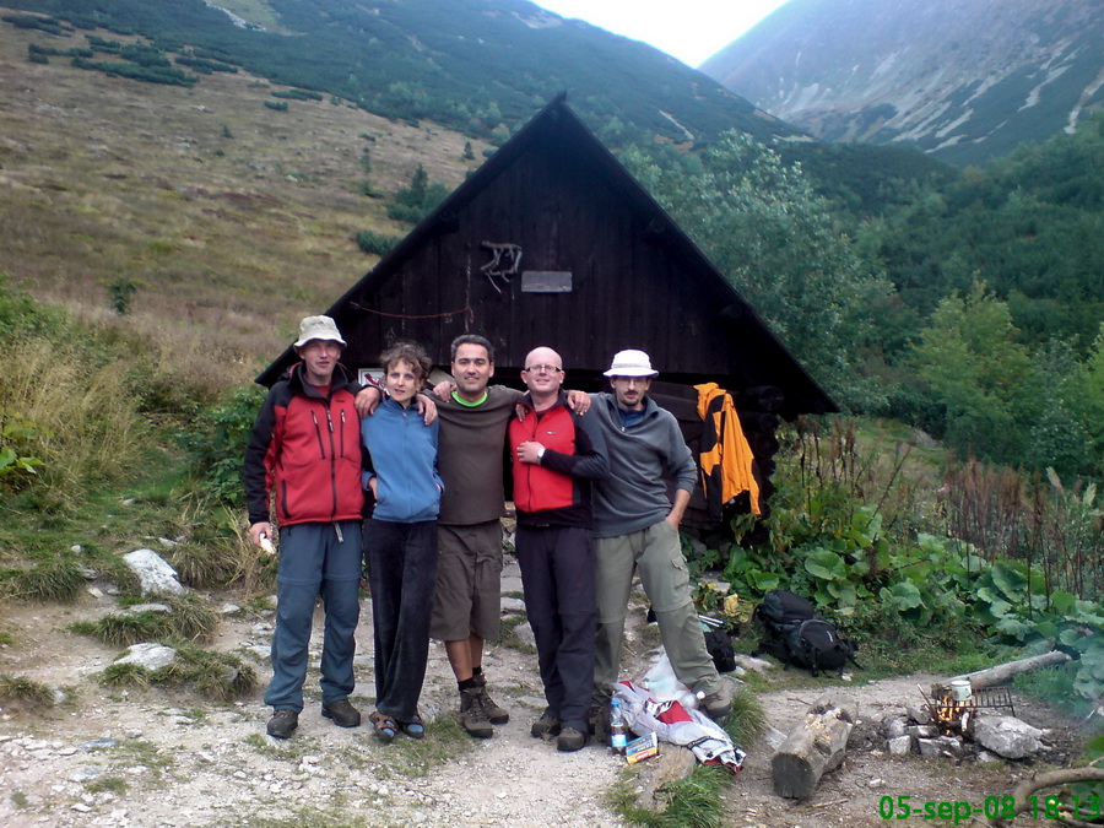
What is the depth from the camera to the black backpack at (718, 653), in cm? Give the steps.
Edge pixels: (714, 628), (727, 673)
Real size parallel to the image plane ≈ 33.4 cm
Size in the image = sqrt((727 - 714)^2 + (673 - 628)^2) = 47 px
Focal length ≈ 860 px
Distance = focal length * real size / size in the image = 860 * 33.4 / 47 = 611.1 cm
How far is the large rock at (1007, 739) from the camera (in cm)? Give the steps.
Edge pixels: (973, 719), (1039, 752)
Real size parallel to the image plane ≈ 40.1 cm
Size in the image = sqrt((1039 - 973)^2 + (752 - 719)^2) = 74 px
Distance = focal length * real size / size in the image = 860 * 40.1 / 74 = 466.0 cm
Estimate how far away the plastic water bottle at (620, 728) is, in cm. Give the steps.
Edge pixels: (618, 697), (618, 754)
Real size parallel to the image plane ≈ 30.1 cm
Size in the image = 754 - 697 = 57 px
Distance = focal length * real size / size in the image = 860 * 30.1 / 57 = 454.1 cm
